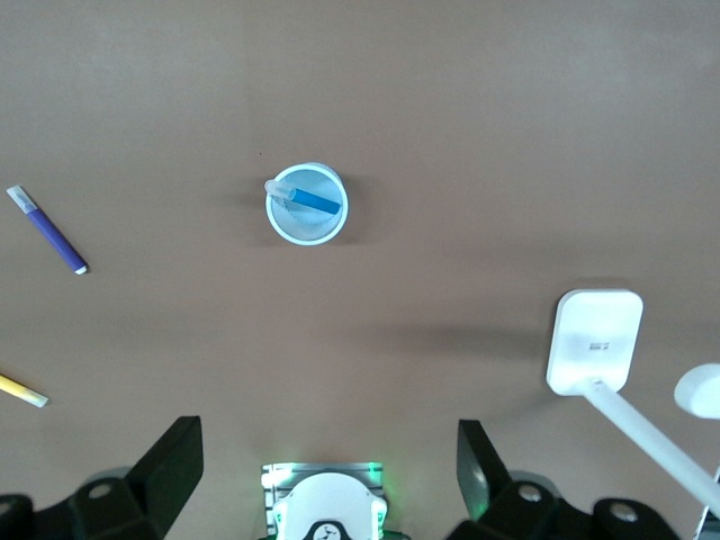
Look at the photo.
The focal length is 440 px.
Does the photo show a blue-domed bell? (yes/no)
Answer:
No.
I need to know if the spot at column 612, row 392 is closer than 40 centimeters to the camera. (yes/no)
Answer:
No.
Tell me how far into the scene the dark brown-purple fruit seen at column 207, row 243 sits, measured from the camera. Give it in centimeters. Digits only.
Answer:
Not in this picture.
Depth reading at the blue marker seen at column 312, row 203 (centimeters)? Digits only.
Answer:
53.8
